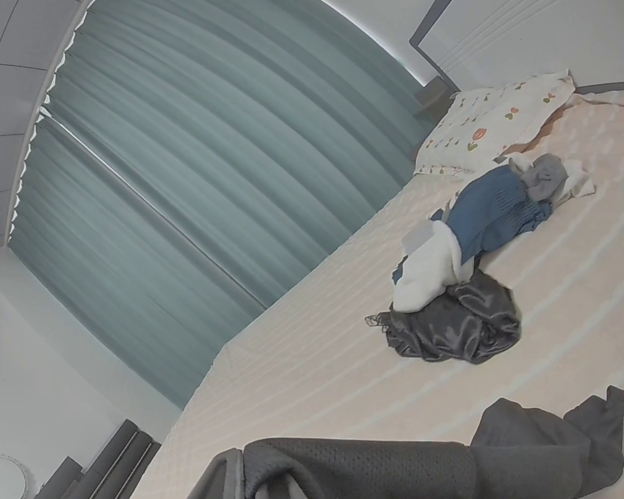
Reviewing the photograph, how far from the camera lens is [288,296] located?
1459 mm

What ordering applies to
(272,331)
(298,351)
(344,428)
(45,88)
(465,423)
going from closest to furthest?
(465,423) < (344,428) < (298,351) < (272,331) < (45,88)

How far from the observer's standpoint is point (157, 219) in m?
1.778

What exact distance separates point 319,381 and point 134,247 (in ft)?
6.252

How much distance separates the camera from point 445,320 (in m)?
0.409

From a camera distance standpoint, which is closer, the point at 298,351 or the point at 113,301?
the point at 298,351

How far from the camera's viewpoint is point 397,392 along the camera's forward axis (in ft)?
1.336

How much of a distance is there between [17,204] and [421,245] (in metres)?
3.356

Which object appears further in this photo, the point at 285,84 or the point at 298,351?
the point at 285,84

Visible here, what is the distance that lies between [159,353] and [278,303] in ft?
4.947

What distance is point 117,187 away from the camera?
1.710 metres

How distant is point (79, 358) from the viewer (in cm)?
184.0

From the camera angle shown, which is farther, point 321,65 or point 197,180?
point 197,180

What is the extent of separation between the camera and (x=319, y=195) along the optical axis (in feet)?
5.603

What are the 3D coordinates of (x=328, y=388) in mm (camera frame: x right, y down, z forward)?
(45, 291, 545)

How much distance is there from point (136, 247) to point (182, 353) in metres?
1.025

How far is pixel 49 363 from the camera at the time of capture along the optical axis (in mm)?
1649

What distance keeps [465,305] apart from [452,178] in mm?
647

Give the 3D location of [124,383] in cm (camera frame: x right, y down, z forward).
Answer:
(-182.8, 129.3, 204.0)

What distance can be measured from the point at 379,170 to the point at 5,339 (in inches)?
137.53

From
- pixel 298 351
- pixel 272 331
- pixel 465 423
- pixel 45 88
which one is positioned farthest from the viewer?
pixel 45 88

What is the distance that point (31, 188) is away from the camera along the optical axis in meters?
1.707

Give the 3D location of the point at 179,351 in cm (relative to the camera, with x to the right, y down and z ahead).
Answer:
(-116.2, 89.3, 210.9)
